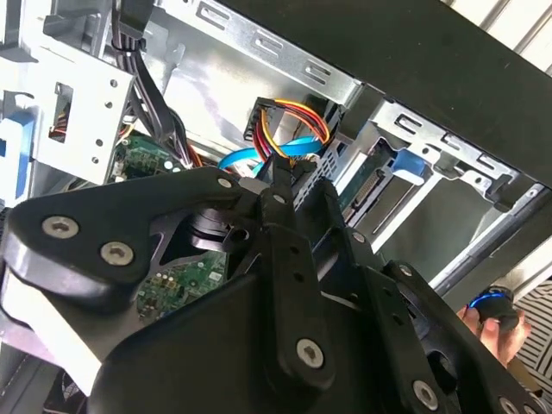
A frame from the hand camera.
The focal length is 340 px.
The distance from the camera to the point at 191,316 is 6.7 cm.
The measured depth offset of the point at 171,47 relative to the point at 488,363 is 14.3 cm.
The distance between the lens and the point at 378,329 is 7.9 cm.
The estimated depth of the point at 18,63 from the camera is 13.7 cm.
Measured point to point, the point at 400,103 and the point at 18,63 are 15.8 cm apart.
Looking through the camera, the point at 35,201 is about 7.0 cm away.
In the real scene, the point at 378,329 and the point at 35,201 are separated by 8.0 cm, point to point.
